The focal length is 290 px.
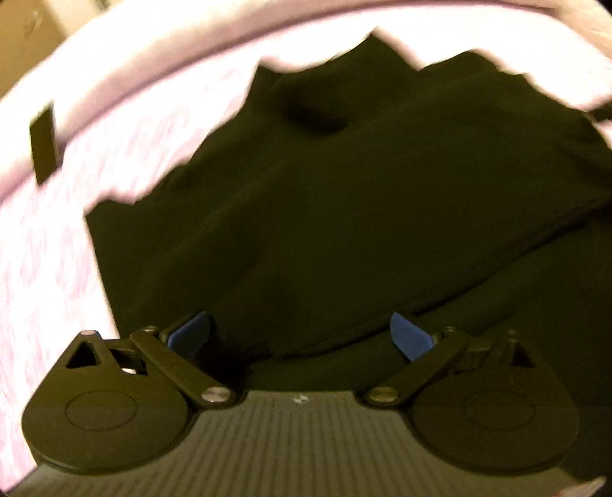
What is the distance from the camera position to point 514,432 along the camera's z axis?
1.55 inches

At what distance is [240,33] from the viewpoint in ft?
1.097

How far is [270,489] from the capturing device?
0.117ft

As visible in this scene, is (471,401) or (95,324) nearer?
(471,401)

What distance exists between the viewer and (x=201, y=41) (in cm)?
31.7

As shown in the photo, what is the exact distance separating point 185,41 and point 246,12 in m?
0.107

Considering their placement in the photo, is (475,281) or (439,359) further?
(475,281)

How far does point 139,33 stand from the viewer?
317 millimetres

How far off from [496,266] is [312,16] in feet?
1.576

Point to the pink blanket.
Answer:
(50,268)

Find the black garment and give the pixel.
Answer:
[344, 210]

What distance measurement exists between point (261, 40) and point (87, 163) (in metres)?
0.329

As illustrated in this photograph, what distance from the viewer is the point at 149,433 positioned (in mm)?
44

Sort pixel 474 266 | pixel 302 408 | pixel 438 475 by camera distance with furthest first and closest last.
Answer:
pixel 474 266, pixel 302 408, pixel 438 475

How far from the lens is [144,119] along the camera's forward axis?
32.4 centimetres

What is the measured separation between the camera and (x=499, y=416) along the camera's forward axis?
4.6 centimetres

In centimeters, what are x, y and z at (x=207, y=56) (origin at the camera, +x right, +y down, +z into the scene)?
(-14.7, -29.2, 33.6)

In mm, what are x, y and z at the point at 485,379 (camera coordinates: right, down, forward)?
(48, 34, 59)

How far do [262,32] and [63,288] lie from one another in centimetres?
45.8
